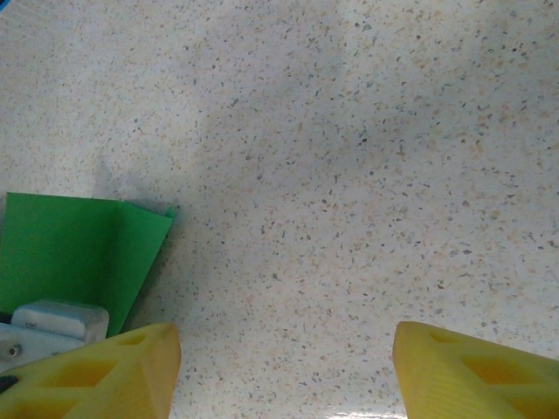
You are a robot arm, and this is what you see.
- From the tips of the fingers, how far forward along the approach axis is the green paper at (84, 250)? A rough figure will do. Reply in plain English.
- Along the tool axis, the green paper sits beyond the tool tip by 6 inches.
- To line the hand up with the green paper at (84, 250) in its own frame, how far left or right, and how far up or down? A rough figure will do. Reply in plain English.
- To center the green paper at (84, 250) on the tool axis, the gripper moves 6 inches left and 3 inches down.
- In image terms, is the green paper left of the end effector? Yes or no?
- Yes.
